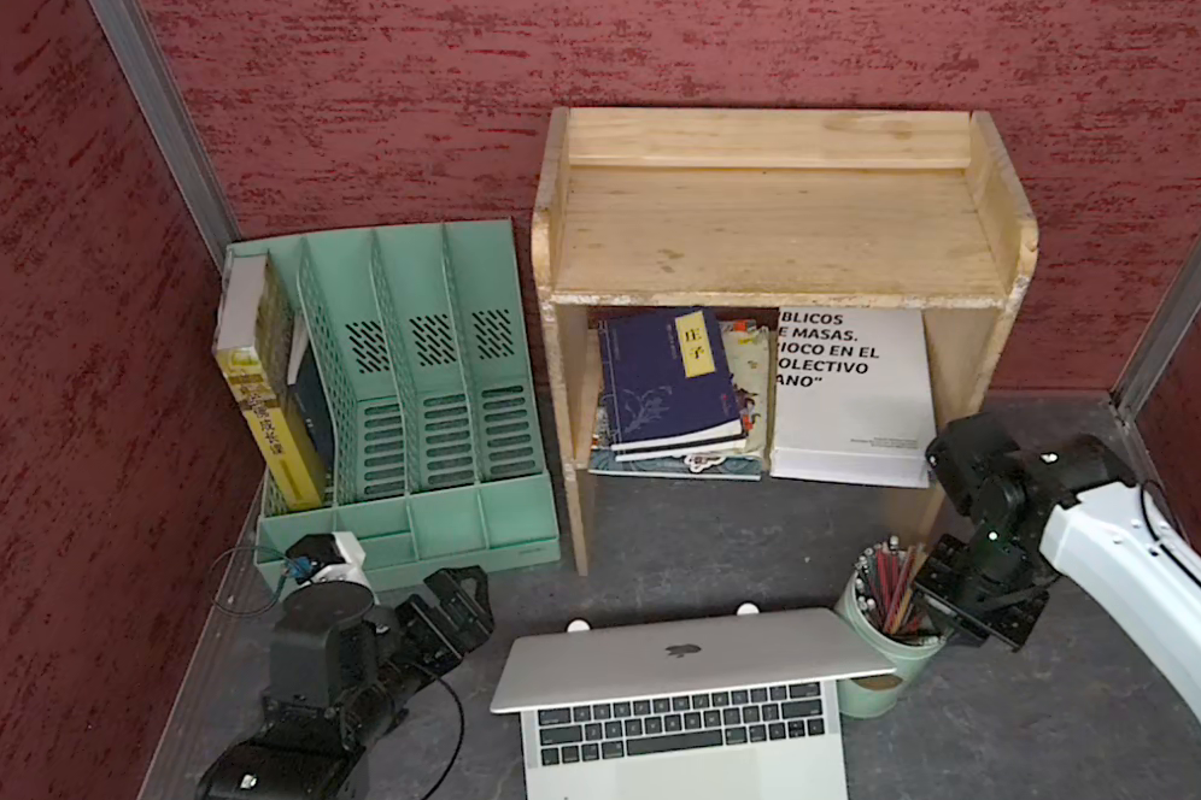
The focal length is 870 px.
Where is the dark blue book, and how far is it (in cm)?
(667, 378), 90.8 cm
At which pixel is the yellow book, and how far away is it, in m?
(253, 337), 0.912 m
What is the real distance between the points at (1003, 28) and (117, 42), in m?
0.885
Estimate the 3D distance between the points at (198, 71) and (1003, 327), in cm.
85.4
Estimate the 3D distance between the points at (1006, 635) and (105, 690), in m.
0.858
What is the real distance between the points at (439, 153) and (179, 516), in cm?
50.5
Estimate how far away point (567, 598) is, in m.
1.025
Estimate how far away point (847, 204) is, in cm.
79.3
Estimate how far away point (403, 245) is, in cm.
105.0
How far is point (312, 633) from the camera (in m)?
0.534
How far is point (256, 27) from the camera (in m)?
0.880
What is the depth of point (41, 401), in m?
0.768
